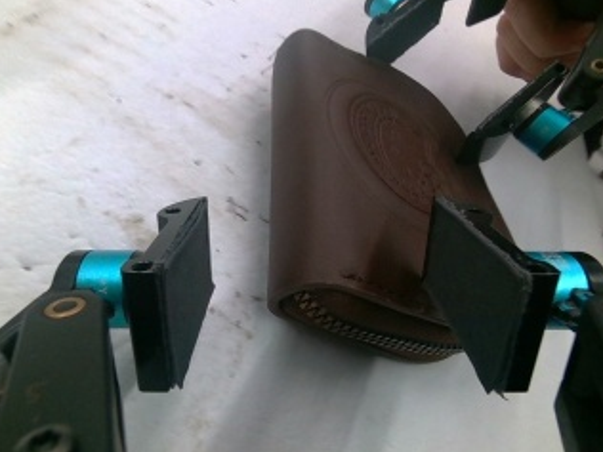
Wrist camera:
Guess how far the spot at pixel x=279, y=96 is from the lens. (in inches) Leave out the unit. 5.2
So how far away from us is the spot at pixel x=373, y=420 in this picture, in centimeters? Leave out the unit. 11.2
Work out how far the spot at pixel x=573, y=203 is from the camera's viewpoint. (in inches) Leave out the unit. 8.9
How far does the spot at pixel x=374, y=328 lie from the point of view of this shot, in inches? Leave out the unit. 3.7
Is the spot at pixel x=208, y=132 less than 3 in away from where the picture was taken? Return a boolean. False
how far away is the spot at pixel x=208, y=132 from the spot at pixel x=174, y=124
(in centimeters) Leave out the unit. 1.2
